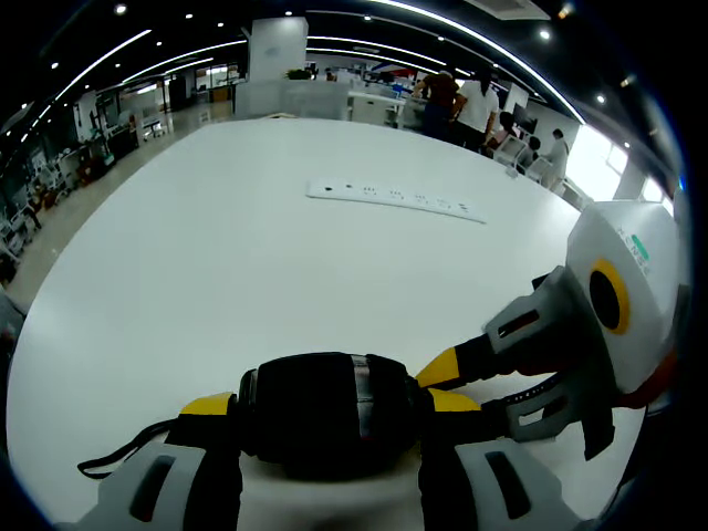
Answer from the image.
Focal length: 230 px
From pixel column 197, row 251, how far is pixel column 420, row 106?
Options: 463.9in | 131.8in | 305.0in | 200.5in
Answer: 131.8in
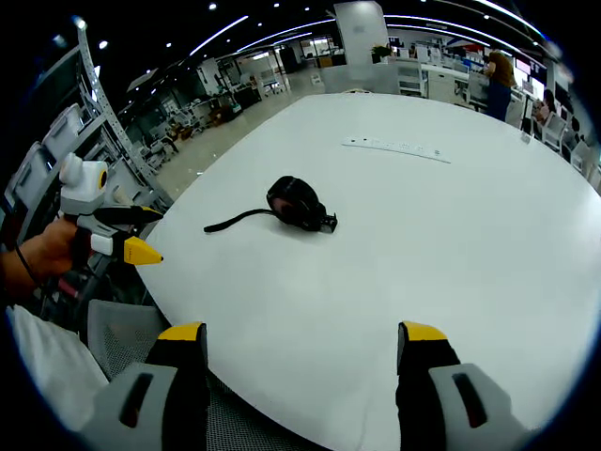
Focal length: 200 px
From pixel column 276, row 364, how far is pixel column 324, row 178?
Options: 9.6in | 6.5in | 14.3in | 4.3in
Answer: 14.3in
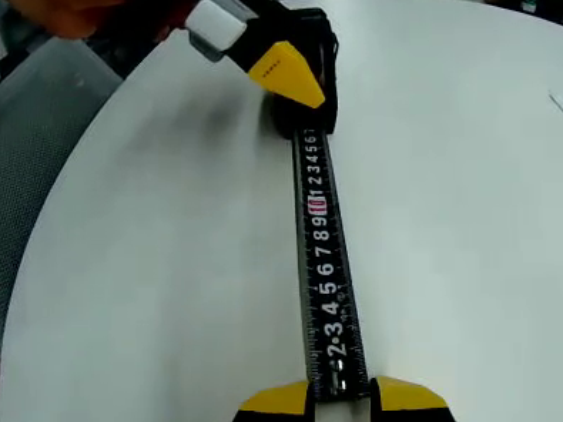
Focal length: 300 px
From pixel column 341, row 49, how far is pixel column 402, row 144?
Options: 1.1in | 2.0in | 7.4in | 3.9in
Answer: 7.4in
